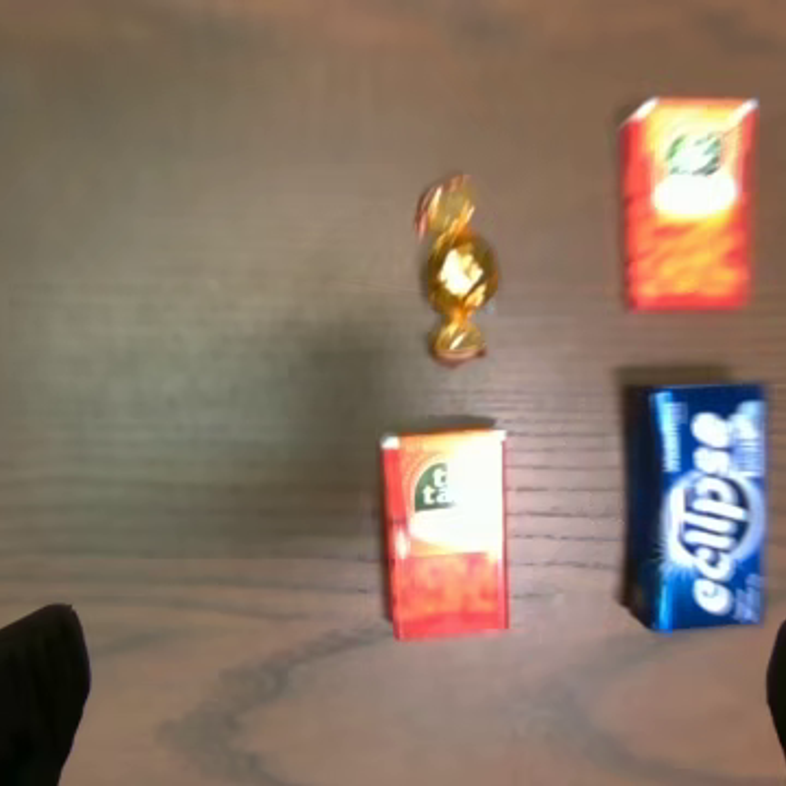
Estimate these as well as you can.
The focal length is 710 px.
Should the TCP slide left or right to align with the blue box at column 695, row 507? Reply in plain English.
To line up with the blue box at column 695, row 507, the gripper must shift right.

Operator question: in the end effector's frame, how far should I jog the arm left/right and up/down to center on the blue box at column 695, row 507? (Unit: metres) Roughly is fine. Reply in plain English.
The in-plane displacement from the gripper axis to the blue box at column 695, row 507 amounts to 0.08 metres right and 0.05 metres down.

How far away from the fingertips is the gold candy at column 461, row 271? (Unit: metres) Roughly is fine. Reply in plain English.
Measured from the fingertips, the gold candy at column 461, row 271 is 0.14 metres away.

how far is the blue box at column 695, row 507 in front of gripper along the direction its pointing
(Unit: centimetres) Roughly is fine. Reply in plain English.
In the gripper's forward direction, the gap from the tips to the blue box at column 695, row 507 measures 11 centimetres.

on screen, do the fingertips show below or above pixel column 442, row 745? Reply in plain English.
In the photo, the fingertips are above pixel column 442, row 745.

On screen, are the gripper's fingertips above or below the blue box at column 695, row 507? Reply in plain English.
In the shot, the gripper's fingertips are below the blue box at column 695, row 507.

